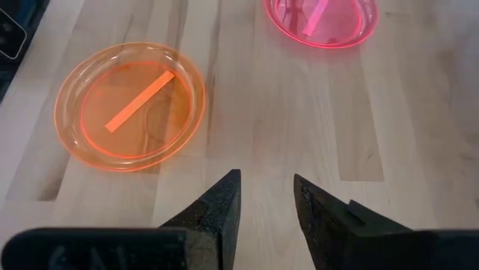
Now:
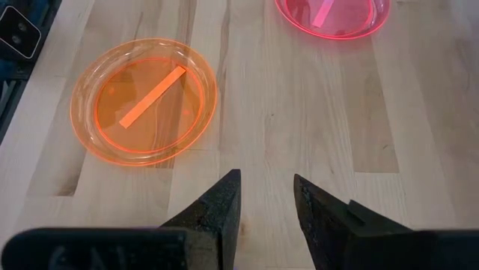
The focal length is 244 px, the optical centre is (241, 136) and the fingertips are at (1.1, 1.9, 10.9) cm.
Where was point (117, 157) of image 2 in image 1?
[102, 162]
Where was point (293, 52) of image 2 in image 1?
[283, 59]
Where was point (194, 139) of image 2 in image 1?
[181, 145]
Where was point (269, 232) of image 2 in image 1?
[255, 240]
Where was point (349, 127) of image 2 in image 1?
[336, 135]
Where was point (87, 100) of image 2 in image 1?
[73, 104]
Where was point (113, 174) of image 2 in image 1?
[97, 179]
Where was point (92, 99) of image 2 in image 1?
[77, 102]
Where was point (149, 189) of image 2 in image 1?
[134, 195]
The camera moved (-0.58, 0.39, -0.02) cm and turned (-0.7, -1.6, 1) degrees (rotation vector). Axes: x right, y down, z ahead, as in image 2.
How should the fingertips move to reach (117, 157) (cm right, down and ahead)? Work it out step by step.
Same point in image 1: (102, 162)
Lens distortion: small
With the camera's turn undone = (102, 162) rotated by (0.7, 1.6, -1) degrees = (111, 161)
Parallax in x = 111 - 117 = -6 px, too small to triangulate
Depth ≈ 24.8 cm
Right of the camera ≈ -12.8 cm
Down from the camera ≈ 2.2 cm
Offset = (right, down, depth) - fingertips = (-12.8, 2.2, 24.8) - (1.1, 1.9, 10.9) = (-13.9, 0.3, 13.9) cm
Between the fingers? no
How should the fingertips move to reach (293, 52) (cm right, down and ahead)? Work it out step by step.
Same point in image 1: (283, 59)
Lens distortion: small
With the camera's turn undone = (283, 59) rotated by (0.7, 1.6, -1) degrees = (289, 55)
Parallax in x = 289 - 293 = -4 px, too small to triangulate
Depth ≈ 30.3 cm
Right of the camera = (x - centre x) · depth / focal length = (293 - 241) · 30.3 / 244 = 6.5 cm
Down from the camera = (y - centre y) · depth / focal length = (52 - 136) · 30.3 / 244 = -10.4 cm
Offset = (right, down, depth) - fingertips = (6.5, -10.4, 30.3) - (1.1, 1.9, 10.9) = (5.4, -12.3, 19.4) cm
Between the fingers? no
